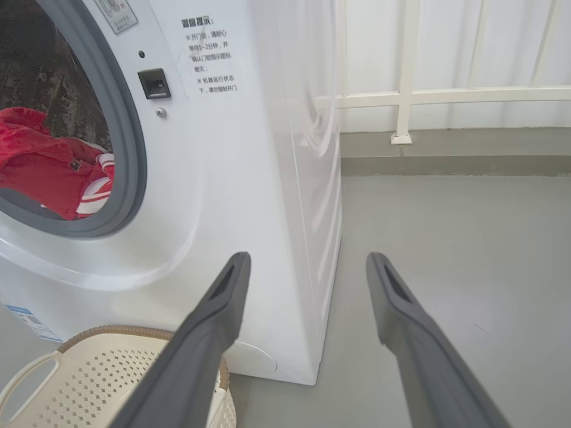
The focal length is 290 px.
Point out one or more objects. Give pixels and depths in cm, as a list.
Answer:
- smooth grey floor (483, 268): 63.2 cm
- boxy white washing machine (251, 179): 25.3 cm

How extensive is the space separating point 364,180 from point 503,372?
0.73 metres

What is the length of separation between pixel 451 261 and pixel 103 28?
2.395 feet

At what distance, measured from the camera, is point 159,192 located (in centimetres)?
31.2

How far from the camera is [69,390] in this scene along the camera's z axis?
1.434 feet

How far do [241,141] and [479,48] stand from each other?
1083 millimetres

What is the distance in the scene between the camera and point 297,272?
313 millimetres

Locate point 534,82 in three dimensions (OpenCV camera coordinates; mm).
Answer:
(817, -434, 933)

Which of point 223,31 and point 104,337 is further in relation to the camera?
point 104,337

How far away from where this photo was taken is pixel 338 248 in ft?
2.33

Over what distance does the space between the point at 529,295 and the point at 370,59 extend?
0.89 m

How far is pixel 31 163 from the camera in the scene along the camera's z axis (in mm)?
320

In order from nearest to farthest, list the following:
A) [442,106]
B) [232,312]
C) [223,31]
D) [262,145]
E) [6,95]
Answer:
[232,312], [223,31], [262,145], [6,95], [442,106]

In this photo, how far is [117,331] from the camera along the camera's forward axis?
0.46 m

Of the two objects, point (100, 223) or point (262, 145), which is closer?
point (262, 145)

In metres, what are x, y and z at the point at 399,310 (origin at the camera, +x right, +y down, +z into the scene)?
(0.032, 0.027, 0.078)

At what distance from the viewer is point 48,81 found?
1.987 ft

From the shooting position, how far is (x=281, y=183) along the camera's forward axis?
9.95 inches
